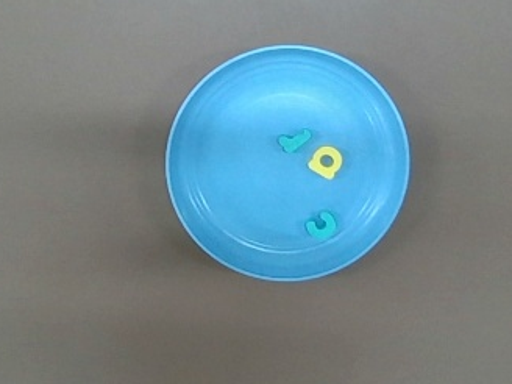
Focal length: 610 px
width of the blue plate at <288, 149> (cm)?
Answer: roughly 20 centimeters
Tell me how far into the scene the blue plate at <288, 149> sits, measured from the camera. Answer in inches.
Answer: roughly 20 inches
